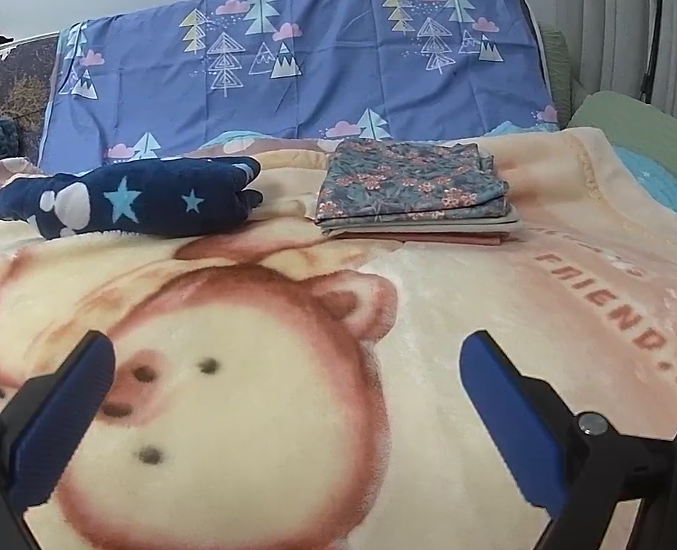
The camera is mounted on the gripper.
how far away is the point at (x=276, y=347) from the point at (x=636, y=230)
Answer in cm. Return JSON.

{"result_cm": 56.7}

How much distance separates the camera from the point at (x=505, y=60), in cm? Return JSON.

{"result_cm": 106.7}

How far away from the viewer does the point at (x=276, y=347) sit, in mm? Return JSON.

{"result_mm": 351}

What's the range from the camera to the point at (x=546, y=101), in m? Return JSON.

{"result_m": 1.070}

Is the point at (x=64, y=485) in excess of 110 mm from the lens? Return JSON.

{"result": true}

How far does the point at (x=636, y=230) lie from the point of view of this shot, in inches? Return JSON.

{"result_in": 21.7}

